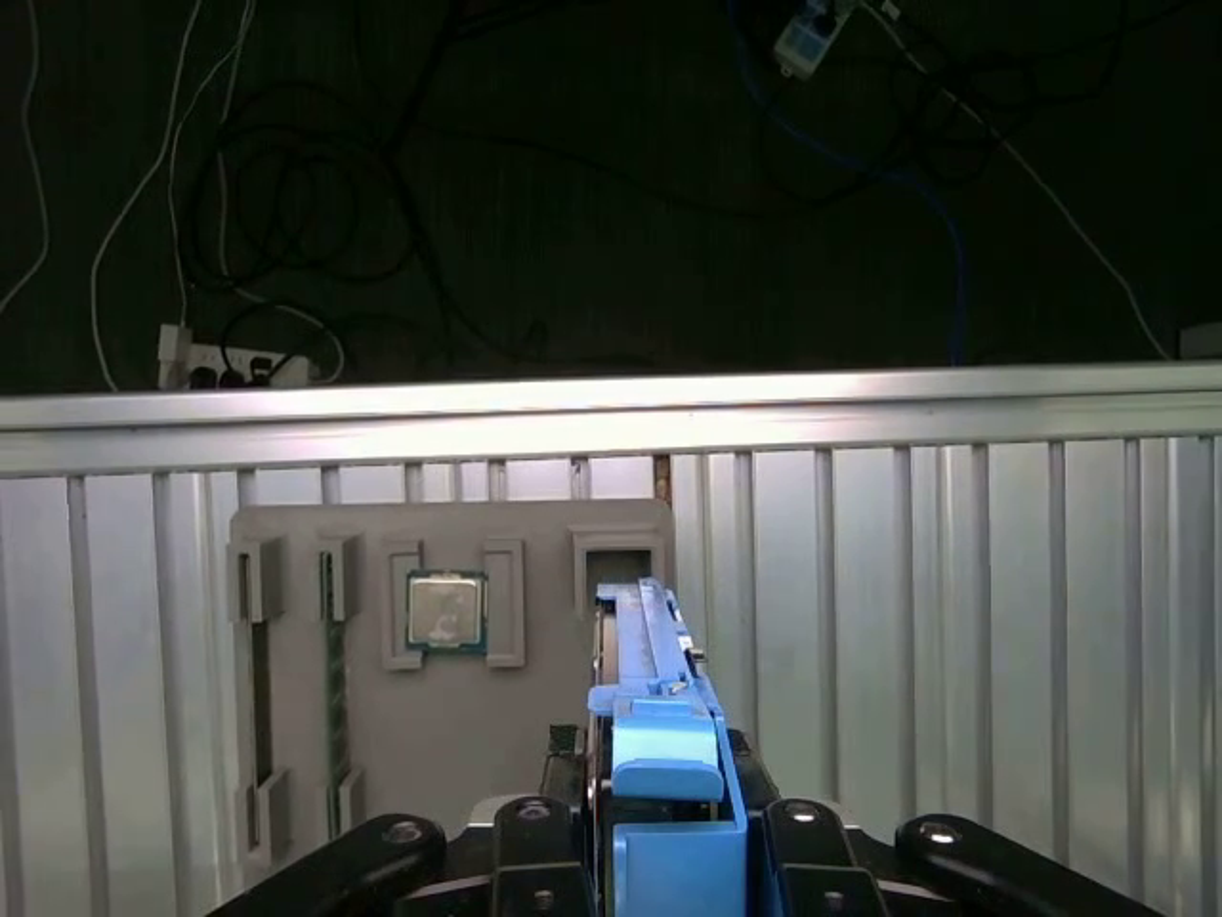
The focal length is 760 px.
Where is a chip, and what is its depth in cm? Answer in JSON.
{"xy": [447, 616], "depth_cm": 34.6}
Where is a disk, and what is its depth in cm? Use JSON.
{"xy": [650, 660], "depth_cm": 16.8}
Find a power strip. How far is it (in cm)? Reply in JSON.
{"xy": [216, 360], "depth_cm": 116.4}
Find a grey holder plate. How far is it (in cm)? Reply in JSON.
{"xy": [447, 757], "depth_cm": 35.9}
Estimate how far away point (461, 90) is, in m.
1.181
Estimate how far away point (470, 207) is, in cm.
118.9
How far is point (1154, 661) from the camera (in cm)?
38.6
